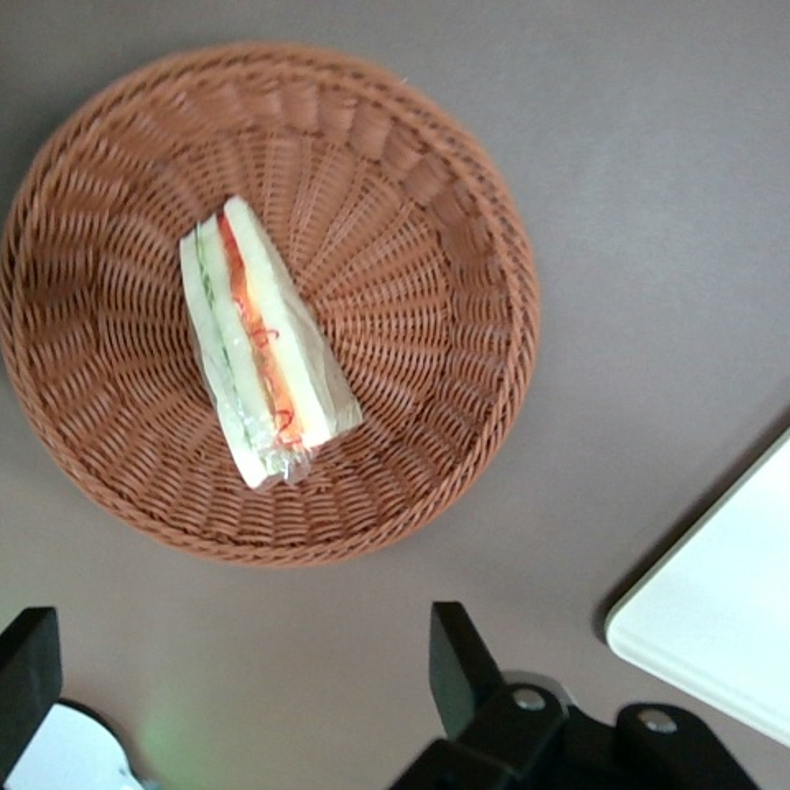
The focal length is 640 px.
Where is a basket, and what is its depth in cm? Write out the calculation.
Pixel: (455, 247)
Endpoints: (246, 562), (291, 46)
Span in pixels = √((291 - 246)² + (562 - 46)²) = 518 px
Physical span ≈ 28.9 cm
Distance = focal length × physical span / span in pixels = 640 × 28.9 / 518 = 35.7 cm
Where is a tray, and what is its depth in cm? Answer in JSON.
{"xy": [759, 613], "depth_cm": 48.5}
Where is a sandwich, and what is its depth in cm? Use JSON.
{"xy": [264, 364], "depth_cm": 30.8}
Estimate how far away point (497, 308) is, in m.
0.35
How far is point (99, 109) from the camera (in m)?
0.31
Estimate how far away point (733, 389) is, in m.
0.42
